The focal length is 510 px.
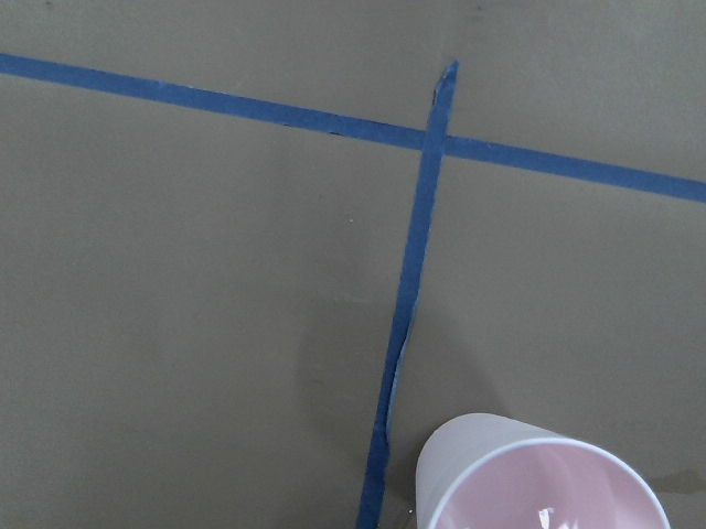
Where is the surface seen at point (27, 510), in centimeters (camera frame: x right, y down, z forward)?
(-14.8, 11.0, 23.0)

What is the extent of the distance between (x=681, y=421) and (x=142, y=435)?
0.25 meters

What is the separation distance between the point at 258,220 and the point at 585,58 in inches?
6.94

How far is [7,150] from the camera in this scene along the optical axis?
0.789ft

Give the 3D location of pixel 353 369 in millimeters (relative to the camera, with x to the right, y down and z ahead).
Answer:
(0, 47, 237)

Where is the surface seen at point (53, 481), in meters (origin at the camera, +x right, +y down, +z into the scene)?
(-0.136, 0.097, 0.232)

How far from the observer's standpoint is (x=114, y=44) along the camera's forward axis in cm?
24.5

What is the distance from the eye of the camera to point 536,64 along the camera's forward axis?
248 mm

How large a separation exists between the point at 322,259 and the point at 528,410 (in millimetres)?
118

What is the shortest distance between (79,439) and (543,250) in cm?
23.1

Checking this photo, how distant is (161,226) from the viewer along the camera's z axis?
24.0 centimetres

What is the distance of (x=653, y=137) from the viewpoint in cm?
24.7

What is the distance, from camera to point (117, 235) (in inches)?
9.41

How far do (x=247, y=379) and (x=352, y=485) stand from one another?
2.67 inches

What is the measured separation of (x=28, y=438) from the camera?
0.763ft

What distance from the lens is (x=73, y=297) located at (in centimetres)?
23.7

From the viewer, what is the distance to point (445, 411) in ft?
0.77

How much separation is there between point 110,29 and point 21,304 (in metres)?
0.14
